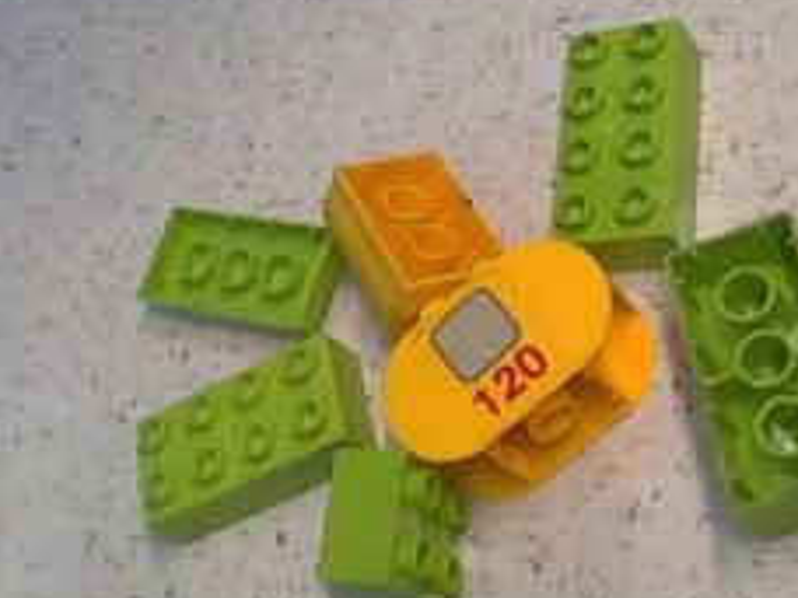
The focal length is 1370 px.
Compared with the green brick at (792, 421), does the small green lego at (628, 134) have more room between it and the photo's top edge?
no
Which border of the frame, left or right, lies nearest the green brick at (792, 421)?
right
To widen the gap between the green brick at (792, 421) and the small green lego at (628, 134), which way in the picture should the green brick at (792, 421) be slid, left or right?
right
